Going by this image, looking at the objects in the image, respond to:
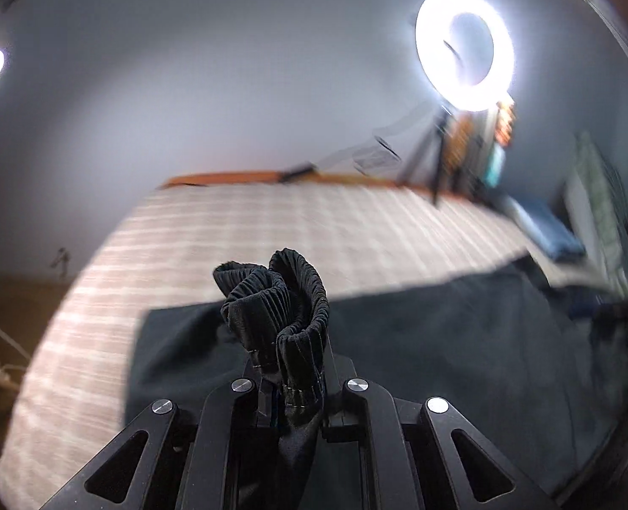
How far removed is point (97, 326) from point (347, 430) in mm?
219

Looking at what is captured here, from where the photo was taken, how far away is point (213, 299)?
208 millimetres

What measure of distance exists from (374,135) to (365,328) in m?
0.384

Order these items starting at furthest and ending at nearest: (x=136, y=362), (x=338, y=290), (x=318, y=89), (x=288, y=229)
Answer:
(x=318, y=89) → (x=288, y=229) → (x=338, y=290) → (x=136, y=362)

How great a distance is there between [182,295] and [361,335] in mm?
154

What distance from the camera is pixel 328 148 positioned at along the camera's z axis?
0.454 metres

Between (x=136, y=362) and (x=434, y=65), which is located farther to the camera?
(x=434, y=65)

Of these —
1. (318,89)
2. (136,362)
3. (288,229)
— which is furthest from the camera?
(318,89)

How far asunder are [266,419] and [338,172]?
1.526ft

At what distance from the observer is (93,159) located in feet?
1.301

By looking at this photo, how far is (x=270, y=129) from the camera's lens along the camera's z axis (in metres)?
0.427

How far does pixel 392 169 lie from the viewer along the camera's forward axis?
48.2 cm

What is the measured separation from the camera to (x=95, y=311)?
17.4cm

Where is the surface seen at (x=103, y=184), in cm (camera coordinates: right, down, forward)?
(-47.3, -17.0, 43.4)

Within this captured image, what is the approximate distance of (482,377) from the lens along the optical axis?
0.156 m

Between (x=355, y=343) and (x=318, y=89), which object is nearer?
(x=355, y=343)

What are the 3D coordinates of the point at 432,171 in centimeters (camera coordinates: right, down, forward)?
(24.8, -17.6, 48.8)

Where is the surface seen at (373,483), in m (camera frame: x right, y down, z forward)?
(0.014, 0.049, 0.039)

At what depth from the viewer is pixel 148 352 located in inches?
5.74

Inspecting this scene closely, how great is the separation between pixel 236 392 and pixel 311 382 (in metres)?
0.029

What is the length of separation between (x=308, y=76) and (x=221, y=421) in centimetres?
47.6

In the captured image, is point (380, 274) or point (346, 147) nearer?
point (380, 274)

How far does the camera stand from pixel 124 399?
115mm
